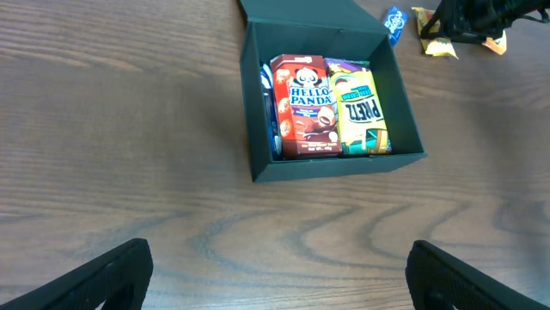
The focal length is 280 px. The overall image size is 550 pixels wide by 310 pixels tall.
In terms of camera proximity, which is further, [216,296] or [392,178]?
[392,178]

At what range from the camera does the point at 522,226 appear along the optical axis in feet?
1.45

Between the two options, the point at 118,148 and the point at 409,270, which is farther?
the point at 118,148

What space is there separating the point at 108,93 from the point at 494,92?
65.4cm

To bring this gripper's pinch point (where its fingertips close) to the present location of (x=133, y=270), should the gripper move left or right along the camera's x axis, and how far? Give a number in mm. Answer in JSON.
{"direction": "left", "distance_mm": 43}

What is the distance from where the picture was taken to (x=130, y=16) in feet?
1.25

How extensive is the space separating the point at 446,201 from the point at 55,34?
582 millimetres

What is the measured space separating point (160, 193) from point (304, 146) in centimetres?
17.6

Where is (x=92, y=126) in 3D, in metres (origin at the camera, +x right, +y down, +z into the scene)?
(-0.216, -0.034, 0.322)

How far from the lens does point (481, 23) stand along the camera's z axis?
41.8 centimetres

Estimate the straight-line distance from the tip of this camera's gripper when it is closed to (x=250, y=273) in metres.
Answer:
0.24

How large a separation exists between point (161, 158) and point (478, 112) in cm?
53.5

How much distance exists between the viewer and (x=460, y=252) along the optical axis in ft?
1.30

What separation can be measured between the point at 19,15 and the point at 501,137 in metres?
0.75

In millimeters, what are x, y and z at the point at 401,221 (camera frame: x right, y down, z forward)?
(173, 92, 388)

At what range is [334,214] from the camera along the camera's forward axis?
365mm

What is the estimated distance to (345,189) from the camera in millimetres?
381

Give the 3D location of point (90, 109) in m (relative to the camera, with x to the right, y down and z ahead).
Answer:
(-0.222, -0.054, 0.328)

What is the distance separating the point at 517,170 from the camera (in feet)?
1.57

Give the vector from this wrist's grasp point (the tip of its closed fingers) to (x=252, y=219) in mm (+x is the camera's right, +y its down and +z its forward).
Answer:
(-29, 42, 241)

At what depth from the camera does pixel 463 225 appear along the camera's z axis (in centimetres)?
41.3

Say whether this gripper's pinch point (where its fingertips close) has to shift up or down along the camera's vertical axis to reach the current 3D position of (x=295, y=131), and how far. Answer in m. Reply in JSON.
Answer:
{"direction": "up", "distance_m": 0.063}

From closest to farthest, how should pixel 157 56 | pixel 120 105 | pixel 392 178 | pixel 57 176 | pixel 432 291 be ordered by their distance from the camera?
1. pixel 432 291
2. pixel 57 176
3. pixel 120 105
4. pixel 157 56
5. pixel 392 178

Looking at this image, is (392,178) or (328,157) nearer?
(328,157)

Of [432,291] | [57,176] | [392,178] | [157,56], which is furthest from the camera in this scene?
[392,178]

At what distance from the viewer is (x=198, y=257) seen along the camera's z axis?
308 mm

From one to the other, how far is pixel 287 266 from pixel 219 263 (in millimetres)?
79
